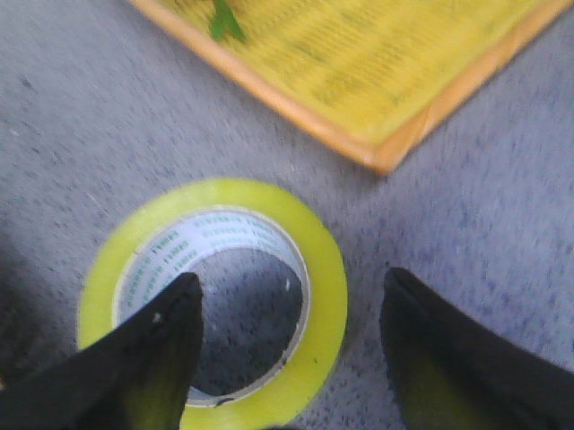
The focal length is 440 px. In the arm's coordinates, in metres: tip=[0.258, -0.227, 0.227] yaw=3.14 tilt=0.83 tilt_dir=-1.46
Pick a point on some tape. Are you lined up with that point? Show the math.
Tape: at (204, 219)
Spot straight below the gripper: (298, 352)
Error right in the picture ~ -0.045 m
Error up in the picture ~ 0.060 m
Picture right, in the arm's axes = (cos(yaw), sin(yaw)) = (cos(3.14), sin(3.14)) = (-1.000, 0.002)
Picture up, in the arm's axes = (-sin(yaw), cos(yaw)) = (-0.002, -1.000)
Move = error right * picture right + error up * picture up = -0.045 * (-1.000, 0.002) + 0.060 * (-0.002, -1.000) = (0.045, -0.060) m
Target = tip + move = (0.258, -0.227) + (0.045, -0.060) = (0.303, -0.287) m
Length of the move = sqrt(0.045**2 + (-0.060)**2) = 0.075 m
Lined up (within 0.02 m)? 0.075 >= 0.02, so no
